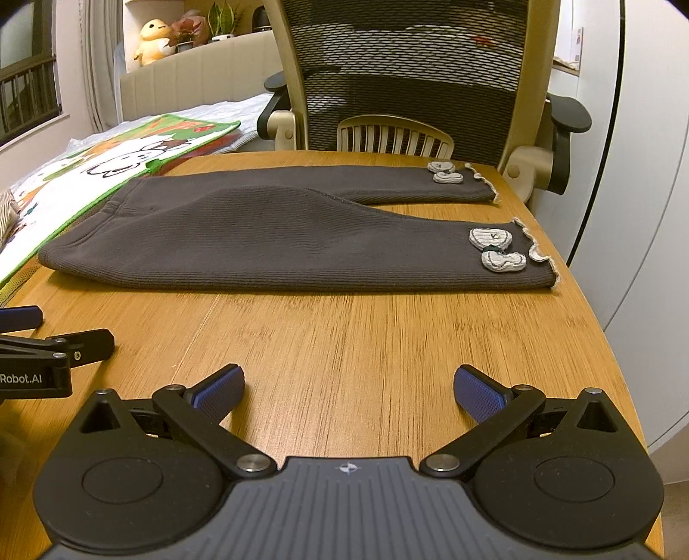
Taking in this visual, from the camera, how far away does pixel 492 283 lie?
7.82 inches

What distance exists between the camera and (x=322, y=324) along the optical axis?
0.180 meters

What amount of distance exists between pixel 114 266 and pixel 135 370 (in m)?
0.106

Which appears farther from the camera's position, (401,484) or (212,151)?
(212,151)

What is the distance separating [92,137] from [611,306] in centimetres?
209.6

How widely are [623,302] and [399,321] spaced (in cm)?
75.3

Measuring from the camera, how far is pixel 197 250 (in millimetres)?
219

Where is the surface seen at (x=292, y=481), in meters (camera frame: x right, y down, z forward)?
(-0.010, 0.034, 0.051)

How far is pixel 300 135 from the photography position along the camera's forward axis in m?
0.524

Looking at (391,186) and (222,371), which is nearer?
(222,371)

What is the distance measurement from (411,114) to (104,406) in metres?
0.496

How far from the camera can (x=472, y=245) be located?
9.03 inches

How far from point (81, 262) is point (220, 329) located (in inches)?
6.40

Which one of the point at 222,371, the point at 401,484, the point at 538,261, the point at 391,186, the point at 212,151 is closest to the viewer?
the point at 401,484

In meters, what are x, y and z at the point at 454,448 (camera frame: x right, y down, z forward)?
(0.023, 0.033, 0.060)

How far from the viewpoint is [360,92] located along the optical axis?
1.433ft

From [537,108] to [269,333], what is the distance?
450 mm

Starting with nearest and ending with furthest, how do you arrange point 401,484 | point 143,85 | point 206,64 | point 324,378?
point 401,484, point 324,378, point 206,64, point 143,85

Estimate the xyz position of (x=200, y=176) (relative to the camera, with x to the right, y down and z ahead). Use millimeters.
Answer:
(-179, -142, 344)

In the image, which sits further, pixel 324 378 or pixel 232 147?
pixel 232 147

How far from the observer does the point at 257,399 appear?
0.466 ft

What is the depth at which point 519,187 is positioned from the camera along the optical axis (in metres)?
0.390

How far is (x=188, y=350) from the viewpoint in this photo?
0.162 meters
